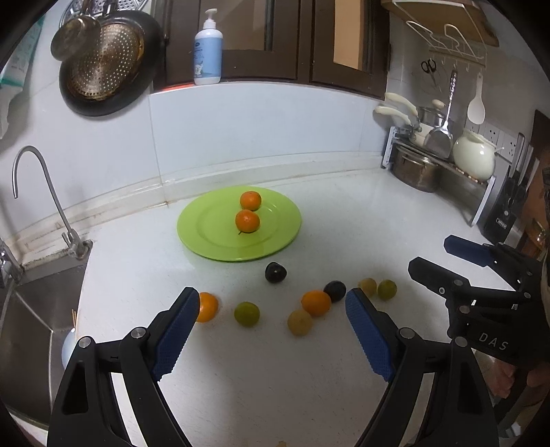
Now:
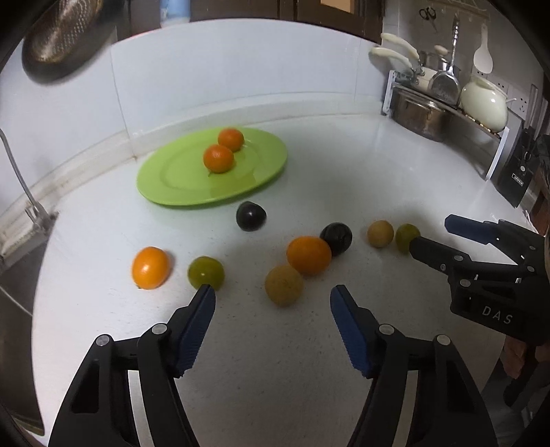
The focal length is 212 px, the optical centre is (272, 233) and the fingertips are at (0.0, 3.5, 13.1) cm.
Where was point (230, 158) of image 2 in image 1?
[257, 222]
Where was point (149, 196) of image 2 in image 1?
[189, 245]
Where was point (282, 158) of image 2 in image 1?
[298, 224]
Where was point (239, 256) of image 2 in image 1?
[268, 302]
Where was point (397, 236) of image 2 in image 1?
[379, 289]
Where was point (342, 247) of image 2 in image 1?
[338, 297]
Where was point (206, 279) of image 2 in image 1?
[249, 318]
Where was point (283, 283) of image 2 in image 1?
[300, 321]
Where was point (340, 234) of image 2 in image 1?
[338, 289]
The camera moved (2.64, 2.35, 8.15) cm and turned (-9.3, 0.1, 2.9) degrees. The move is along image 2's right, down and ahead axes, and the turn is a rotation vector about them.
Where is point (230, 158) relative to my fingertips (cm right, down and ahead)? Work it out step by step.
In image 1: (257, 222)
Lens distortion: too large to triangulate
Depth ≈ 25.4 cm
Right of the camera ≈ -5.4 cm
Down from the camera ≈ -9.5 cm
Offset = (right, down, depth) − fingertips = (-5.4, -9.5, 25.4) − (0.0, 3.5, 13.1) = (-5.4, -13.0, 12.3) cm
Between the fingers? no
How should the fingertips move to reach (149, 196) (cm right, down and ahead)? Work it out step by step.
In image 1: (189, 245)
Lens distortion: too large to triangulate
Depth ≈ 21.6 cm
Right of the camera ≈ -14.5 cm
Down from the camera ≈ -4.3 cm
Offset = (right, down, depth) − fingertips = (-14.5, -4.3, 21.6) − (0.0, 3.5, 13.1) = (-14.5, -7.8, 8.5) cm
Between the fingers? no
